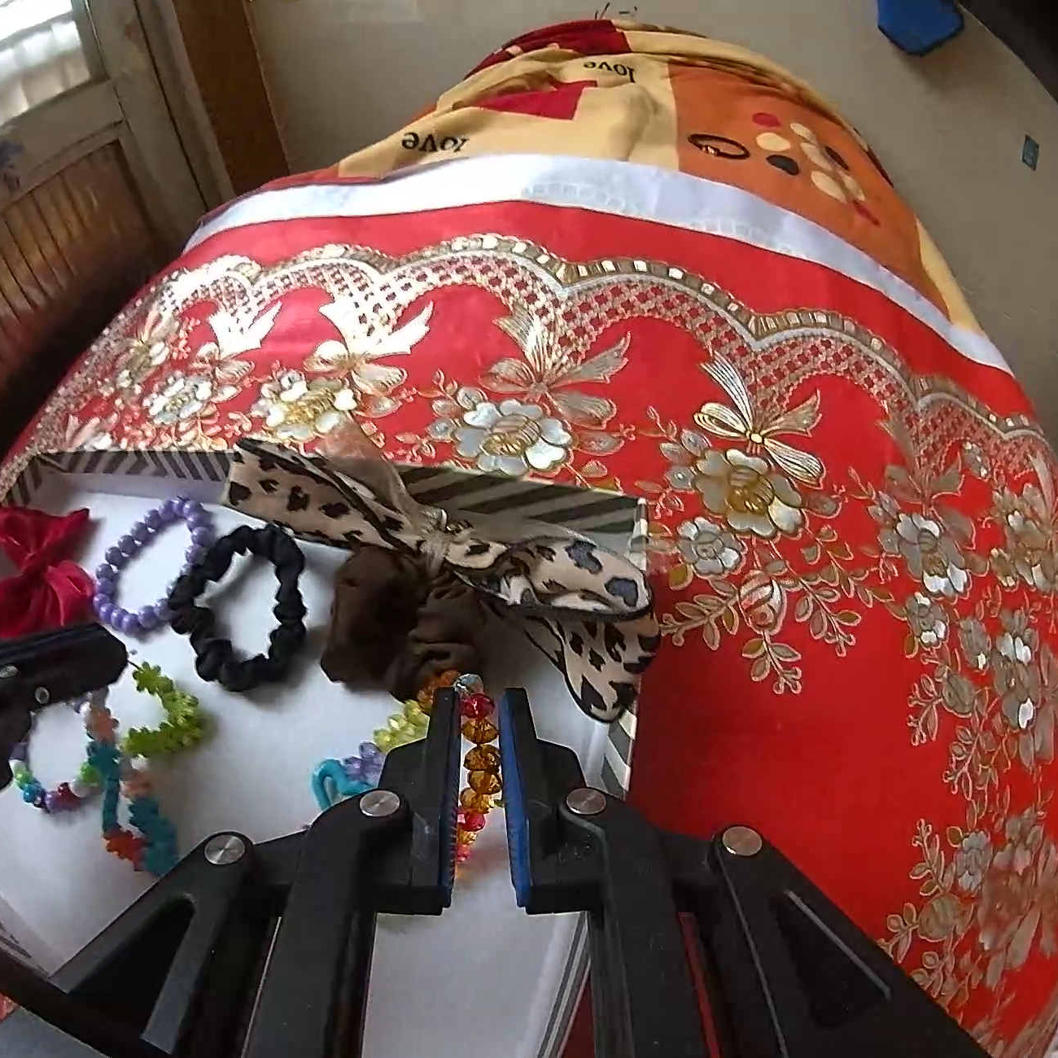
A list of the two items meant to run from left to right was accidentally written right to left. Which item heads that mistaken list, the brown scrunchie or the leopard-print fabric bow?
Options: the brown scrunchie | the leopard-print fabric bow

the leopard-print fabric bow

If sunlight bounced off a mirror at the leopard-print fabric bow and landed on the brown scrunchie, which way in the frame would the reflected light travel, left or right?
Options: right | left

left

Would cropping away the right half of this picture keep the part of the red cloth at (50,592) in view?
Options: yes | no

yes

